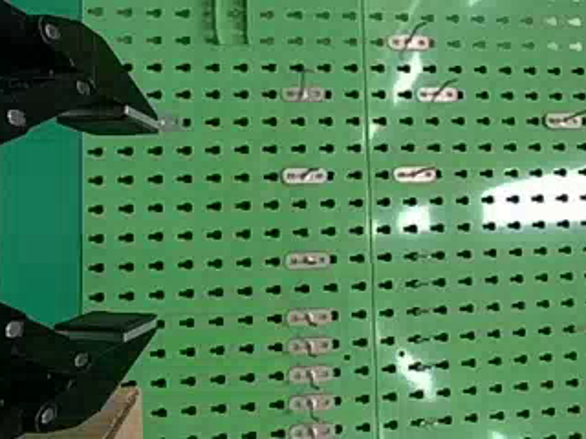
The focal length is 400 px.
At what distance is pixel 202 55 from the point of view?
71.1 cm

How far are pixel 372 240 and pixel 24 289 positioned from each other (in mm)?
586

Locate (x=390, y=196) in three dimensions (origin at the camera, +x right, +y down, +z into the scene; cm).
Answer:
(17.6, -4.1, 69.5)

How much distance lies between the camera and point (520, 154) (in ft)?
2.301

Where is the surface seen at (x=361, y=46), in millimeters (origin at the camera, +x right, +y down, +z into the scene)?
(126, -316, 713)

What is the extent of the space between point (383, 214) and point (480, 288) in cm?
22.1

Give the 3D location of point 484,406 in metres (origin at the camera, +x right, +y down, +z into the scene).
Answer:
(0.343, 0.337, 0.676)

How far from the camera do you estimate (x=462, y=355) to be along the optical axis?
0.680 metres

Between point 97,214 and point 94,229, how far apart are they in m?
0.027

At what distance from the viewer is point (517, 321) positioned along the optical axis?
0.684m

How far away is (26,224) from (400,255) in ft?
2.074

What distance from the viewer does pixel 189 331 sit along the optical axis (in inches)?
26.78

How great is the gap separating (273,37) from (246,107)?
0.137 meters

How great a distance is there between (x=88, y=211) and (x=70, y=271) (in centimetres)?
10.5

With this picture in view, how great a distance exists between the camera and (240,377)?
2.247 ft

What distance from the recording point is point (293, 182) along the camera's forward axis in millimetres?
695

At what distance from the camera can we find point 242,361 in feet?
2.228

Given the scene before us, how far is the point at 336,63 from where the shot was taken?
2.333ft
